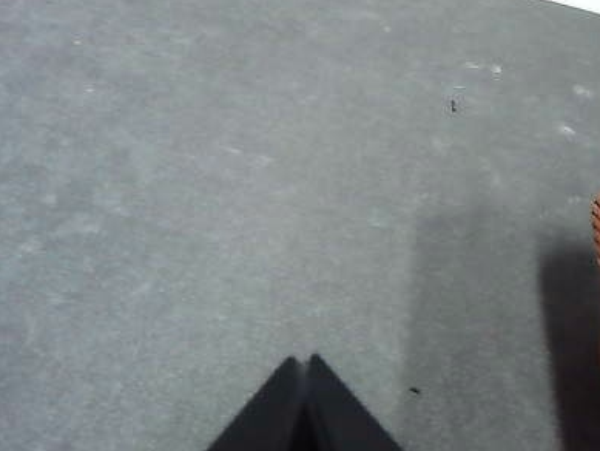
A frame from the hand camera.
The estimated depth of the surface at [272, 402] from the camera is 10.8 centimetres.
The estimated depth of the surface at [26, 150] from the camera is 35.3 centimetres.
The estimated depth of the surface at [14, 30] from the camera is 44.7 centimetres.
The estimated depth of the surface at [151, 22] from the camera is 49.3 centimetres.
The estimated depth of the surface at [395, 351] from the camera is 29.4 centimetres.
